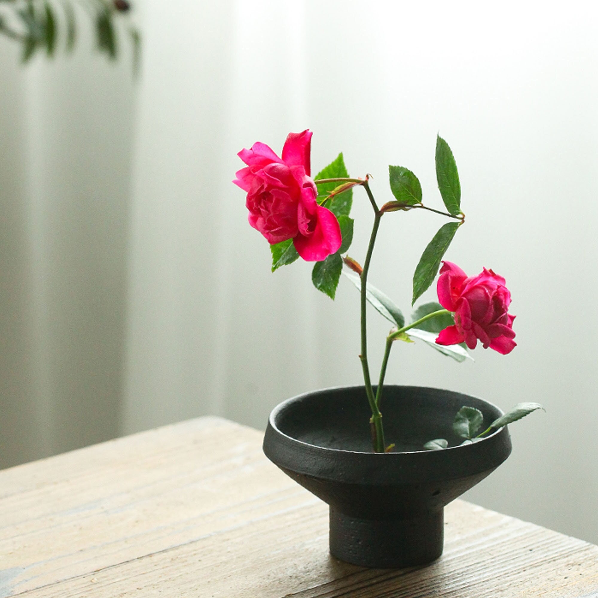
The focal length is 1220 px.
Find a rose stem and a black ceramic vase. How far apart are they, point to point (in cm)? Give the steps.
Rose stem: pixel (364, 333), depth: about 75.1 cm
Black ceramic vase: pixel (382, 480), depth: about 71.1 cm
Gap across the image: about 8.6 cm
Depth gap = 75.1 - 71.1 = 4.0 cm
Straight-line distance = sqrt(gap across the image^2 + depth gap^2) = sqrt(8.6^2 + 4.0^2) = 9.5 cm
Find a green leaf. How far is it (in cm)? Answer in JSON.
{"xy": [432, 259], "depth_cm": 72.0}
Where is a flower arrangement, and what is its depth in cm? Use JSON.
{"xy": [331, 237], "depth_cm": 68.4}
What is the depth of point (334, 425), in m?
0.830
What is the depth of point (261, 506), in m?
0.891
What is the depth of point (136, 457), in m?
1.004
